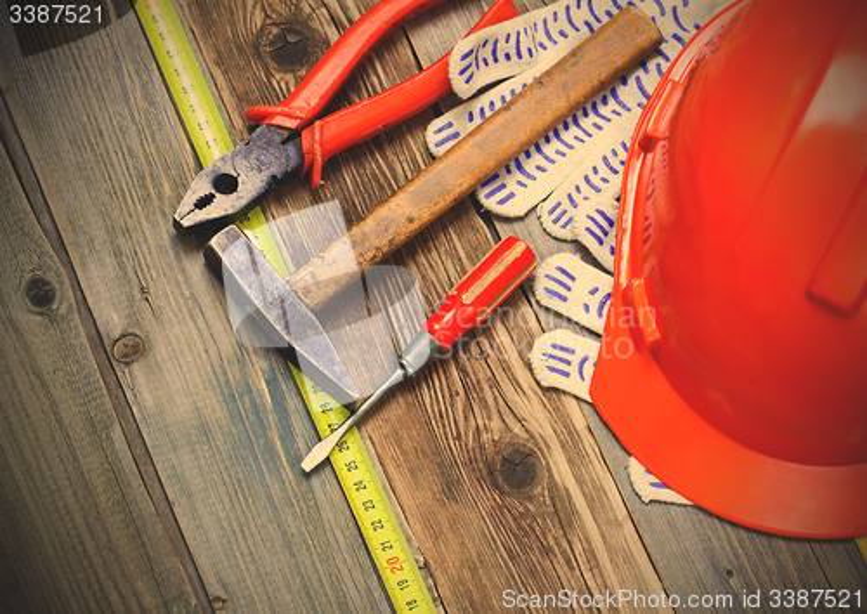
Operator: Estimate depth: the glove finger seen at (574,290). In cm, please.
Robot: approximately 31.9 cm
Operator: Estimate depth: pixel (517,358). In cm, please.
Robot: approximately 32.2 cm
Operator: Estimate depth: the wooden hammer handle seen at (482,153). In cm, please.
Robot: approximately 30.9 cm
